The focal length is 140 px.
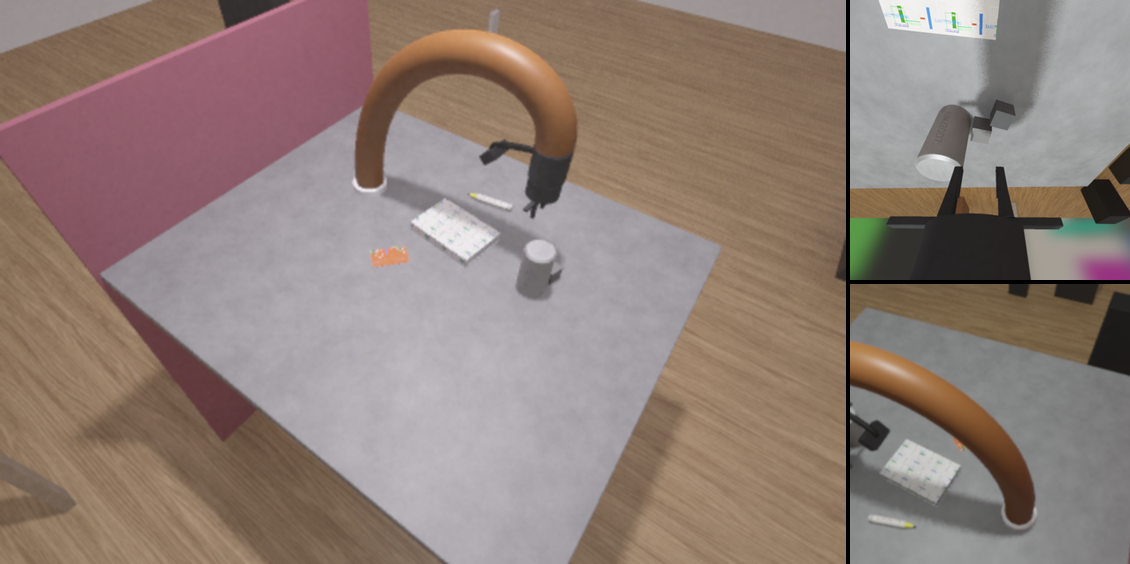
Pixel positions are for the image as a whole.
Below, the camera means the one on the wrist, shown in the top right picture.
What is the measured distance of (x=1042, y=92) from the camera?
0.777ft

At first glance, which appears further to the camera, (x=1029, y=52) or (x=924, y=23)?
(x=1029, y=52)

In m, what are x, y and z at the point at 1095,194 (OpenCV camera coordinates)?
(1.695, 0.874, 2.218)

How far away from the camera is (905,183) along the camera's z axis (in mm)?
484

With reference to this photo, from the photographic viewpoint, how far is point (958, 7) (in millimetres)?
144

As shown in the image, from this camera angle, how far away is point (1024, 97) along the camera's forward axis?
0.803 feet

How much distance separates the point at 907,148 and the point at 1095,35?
1.364ft

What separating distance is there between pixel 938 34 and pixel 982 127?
0.484ft

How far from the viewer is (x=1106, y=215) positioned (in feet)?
6.571

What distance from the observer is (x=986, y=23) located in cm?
15.3

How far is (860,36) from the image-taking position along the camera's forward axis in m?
0.184

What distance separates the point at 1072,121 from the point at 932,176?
282 mm

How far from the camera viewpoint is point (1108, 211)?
1.970 metres

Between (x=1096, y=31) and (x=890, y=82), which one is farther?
(x=890, y=82)

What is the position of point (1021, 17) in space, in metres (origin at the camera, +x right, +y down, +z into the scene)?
(0.039, -0.150, 0.168)

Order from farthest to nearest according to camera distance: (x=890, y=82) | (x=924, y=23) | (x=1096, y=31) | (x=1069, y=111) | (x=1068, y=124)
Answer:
(x=1068, y=124)
(x=1069, y=111)
(x=890, y=82)
(x=1096, y=31)
(x=924, y=23)

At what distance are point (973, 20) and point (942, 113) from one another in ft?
0.455
